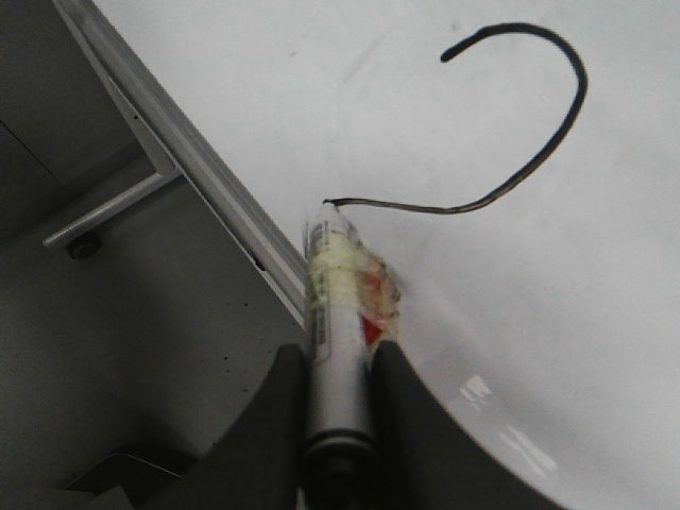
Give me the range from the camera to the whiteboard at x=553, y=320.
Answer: 6.5 in
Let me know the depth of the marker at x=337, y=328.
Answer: 4.4 in
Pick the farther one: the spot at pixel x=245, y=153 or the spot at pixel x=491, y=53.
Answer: The spot at pixel x=245, y=153
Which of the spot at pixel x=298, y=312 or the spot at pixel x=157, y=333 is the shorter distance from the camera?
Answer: The spot at pixel x=298, y=312
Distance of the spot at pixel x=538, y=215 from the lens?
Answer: 6.3 in
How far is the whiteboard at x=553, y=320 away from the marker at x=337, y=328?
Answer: 3.4 in
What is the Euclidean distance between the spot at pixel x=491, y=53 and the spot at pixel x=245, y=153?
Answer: 4.9 in
